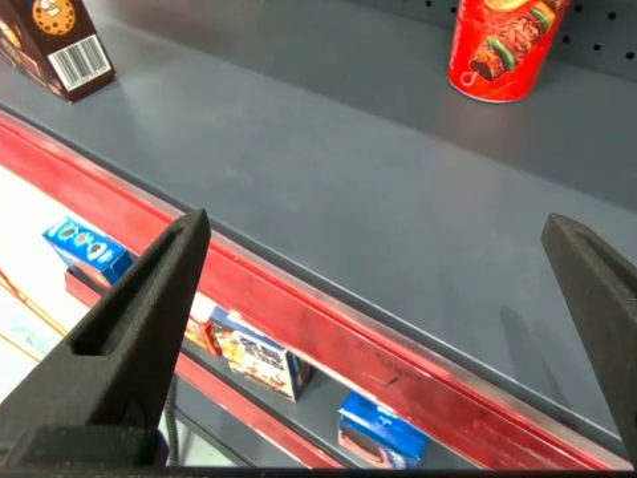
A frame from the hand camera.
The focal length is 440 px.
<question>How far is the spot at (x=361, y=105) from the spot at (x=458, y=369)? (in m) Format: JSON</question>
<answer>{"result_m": 0.188}</answer>
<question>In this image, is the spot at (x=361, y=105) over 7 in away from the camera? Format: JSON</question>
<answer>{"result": true}</answer>
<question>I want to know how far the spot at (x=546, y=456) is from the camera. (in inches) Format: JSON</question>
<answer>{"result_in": 6.3}</answer>
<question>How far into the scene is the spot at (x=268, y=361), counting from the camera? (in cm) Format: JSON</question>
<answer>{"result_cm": 49.6}</answer>
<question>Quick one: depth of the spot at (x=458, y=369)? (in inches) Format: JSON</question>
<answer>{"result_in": 6.9}</answer>
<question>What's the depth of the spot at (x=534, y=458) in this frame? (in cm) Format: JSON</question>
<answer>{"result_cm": 16.2}</answer>
